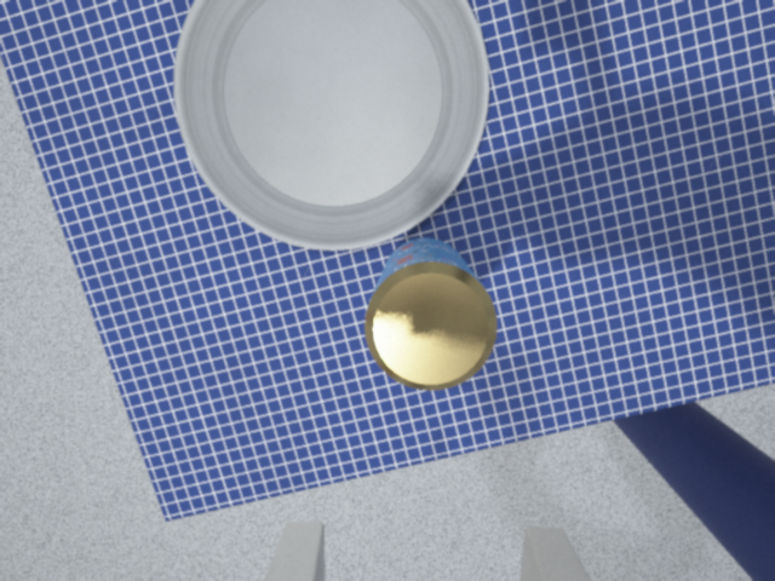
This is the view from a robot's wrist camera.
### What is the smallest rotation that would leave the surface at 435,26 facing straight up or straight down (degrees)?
25

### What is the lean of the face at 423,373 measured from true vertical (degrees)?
90

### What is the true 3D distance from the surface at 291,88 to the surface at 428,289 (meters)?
0.182

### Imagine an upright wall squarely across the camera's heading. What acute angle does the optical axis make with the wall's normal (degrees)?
80

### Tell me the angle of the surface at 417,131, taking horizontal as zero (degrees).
0

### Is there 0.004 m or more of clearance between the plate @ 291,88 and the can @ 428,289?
yes

